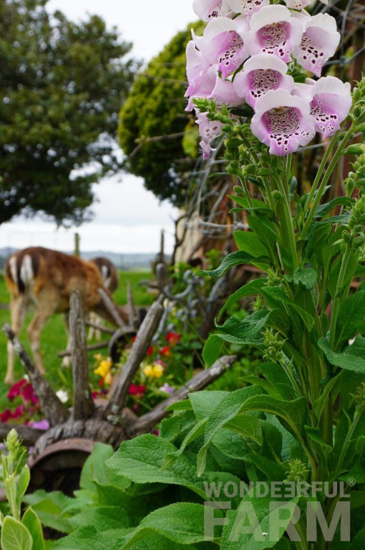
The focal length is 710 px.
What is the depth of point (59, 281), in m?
4.495
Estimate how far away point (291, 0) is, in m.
1.528
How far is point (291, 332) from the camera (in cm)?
155.4
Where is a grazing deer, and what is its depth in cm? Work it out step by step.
Position in the image: (49, 292)
Edge pixels: (5, 377), (83, 260)
Size in pixels = sqrt((83 - 5)^2 + (377 - 260)^2) = 141 px
Physical size: about 88.0 cm
Depth = focal length * physical size / size in pixels = 710 * 88.0 / 141 = 443.1 cm
